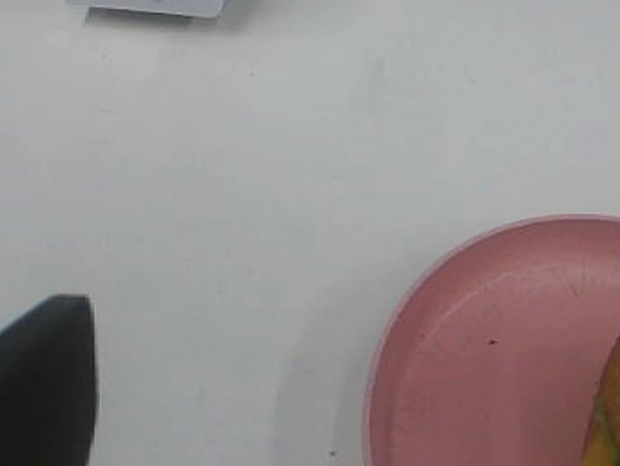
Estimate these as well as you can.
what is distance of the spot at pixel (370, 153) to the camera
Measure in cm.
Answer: 47.8 centimetres.
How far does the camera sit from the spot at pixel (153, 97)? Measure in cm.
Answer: 50.8 centimetres.
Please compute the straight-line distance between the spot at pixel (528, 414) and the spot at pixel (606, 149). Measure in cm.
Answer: 16.7 centimetres.
